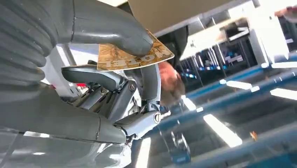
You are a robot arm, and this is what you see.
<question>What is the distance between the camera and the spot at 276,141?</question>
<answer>7.1 feet</answer>
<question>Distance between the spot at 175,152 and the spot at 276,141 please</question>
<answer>4.8 feet</answer>
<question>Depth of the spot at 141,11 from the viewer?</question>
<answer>1.0 feet</answer>
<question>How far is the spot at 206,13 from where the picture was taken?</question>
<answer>1.0 feet</answer>
